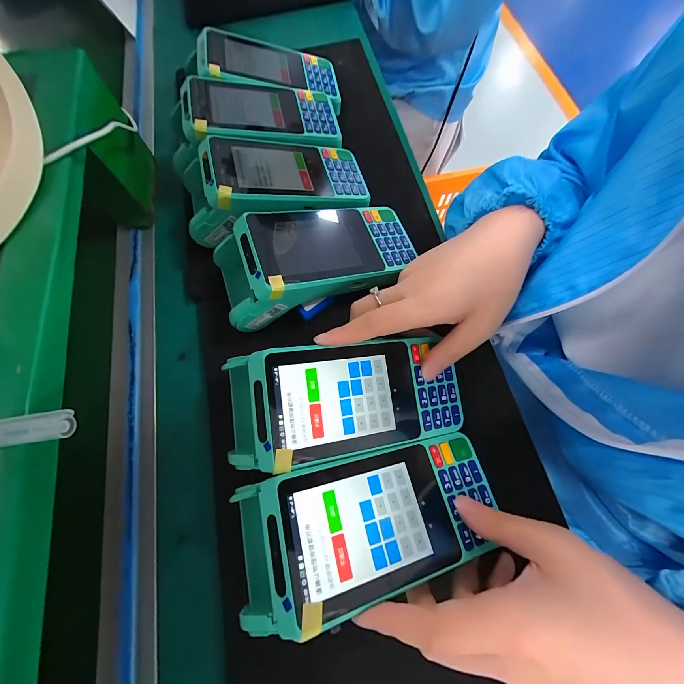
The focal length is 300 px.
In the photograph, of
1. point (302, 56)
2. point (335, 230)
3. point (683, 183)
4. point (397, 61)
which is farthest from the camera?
point (397, 61)

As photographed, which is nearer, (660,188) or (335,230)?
(660,188)

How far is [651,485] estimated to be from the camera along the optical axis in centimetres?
16.8

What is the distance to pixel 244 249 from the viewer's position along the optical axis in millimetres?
226

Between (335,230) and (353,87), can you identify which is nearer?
(335,230)

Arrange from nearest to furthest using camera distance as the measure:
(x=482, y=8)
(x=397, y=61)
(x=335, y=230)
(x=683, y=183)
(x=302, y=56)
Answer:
(x=683, y=183) < (x=335, y=230) < (x=302, y=56) < (x=482, y=8) < (x=397, y=61)

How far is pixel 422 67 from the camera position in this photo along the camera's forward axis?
548 millimetres

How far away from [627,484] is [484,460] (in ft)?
0.260

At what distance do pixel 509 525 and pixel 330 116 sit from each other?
0.381 m

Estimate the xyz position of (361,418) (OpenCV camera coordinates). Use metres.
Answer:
(0.013, 0.052, 0.200)

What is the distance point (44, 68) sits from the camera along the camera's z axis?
9.57 inches

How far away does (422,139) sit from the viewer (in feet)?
2.127

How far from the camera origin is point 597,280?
18.9 cm

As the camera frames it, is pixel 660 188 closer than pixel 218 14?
Yes

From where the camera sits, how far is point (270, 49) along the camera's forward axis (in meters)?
0.322

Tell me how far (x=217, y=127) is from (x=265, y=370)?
0.235m

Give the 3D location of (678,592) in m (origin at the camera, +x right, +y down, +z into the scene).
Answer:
(0.200, 0.149, 0.176)

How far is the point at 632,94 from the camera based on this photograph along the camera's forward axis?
0.674 ft

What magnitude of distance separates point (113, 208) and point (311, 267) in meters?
0.218

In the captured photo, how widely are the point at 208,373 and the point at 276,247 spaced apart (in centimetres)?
12.4

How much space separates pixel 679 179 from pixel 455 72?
1.872 feet

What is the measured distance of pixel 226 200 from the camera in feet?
0.788

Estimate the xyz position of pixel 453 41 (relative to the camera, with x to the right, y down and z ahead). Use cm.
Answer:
(17.8, -48.3, 47.4)
